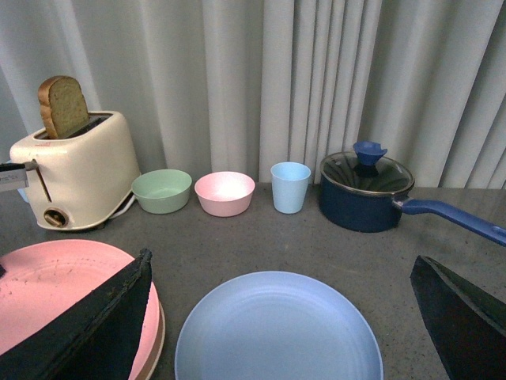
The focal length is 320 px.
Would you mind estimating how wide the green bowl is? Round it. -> Approximately 0.11 m.
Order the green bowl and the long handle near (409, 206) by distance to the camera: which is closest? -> The long handle, I think.
